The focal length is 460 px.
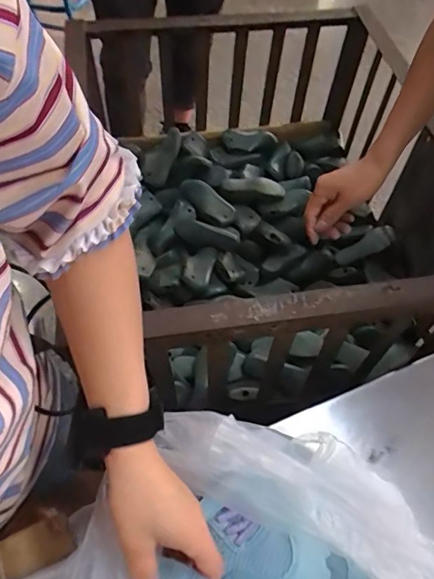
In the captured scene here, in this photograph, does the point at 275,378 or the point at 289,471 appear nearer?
the point at 289,471

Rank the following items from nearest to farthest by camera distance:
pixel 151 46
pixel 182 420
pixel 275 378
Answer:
1. pixel 182 420
2. pixel 275 378
3. pixel 151 46

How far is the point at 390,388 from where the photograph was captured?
1.925 feet

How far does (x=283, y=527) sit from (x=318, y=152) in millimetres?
964

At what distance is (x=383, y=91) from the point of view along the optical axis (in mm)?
907

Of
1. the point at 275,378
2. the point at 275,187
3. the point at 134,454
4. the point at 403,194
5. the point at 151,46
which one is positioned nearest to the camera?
the point at 134,454

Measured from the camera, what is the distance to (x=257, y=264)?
1.045 metres

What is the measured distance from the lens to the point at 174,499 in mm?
336

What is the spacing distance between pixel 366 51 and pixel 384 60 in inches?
4.14

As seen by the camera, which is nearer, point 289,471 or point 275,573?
point 289,471

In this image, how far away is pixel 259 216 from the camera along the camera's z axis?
3.473 ft

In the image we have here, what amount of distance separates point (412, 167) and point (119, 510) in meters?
0.827

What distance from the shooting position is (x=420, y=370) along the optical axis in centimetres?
59.1

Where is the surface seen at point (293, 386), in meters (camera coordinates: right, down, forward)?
(0.136, 0.170, 0.811)

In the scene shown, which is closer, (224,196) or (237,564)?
(237,564)

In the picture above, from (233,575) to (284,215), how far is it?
80.6 centimetres

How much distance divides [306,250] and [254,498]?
779mm

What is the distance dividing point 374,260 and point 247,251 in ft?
0.914

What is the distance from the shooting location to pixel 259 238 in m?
1.056

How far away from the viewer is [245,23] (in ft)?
3.109

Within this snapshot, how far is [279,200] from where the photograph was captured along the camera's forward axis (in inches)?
41.65

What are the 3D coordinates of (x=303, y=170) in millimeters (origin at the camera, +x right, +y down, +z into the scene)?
(209, -287, 1114)

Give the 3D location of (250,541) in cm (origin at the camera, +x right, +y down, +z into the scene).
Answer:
(2.9, 21.7, 39.6)
